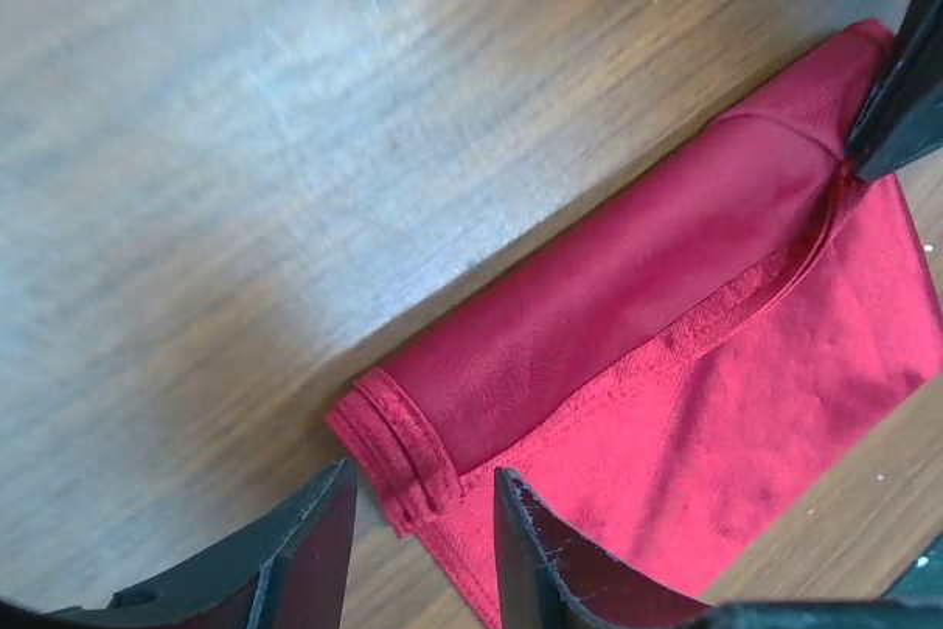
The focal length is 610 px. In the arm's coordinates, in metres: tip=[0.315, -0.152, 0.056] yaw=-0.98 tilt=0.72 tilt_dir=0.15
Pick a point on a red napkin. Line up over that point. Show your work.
Red napkin: at (688, 356)
Going straight down, the gripper lands at: (389, 442)
Error right in the image ≈ 0.114 m
Error up in the image ≈ 0.017 m
Image right, in the arm's axes = (cos(yaw), sin(yaw)) = (cos(-0.98), sin(-0.98)) = (0.557, -0.830)
Image up, in the arm's axes = (-sin(yaw), cos(yaw)) = (0.830, 0.557)
Move = error right × image right + error up × image up = 0.114 × (0.557, -0.830) + 0.017 × (0.830, 0.557) = (0.078, -0.085) m
New position = tip + move = (0.315, -0.152) + (0.078, -0.085) = (0.393, -0.237) m
Distance to move = √(0.078² + (-0.085)²) = 0.115 m
Lined up before moving (within 0.02 m)? 0.115 ≥ 0.02, so no
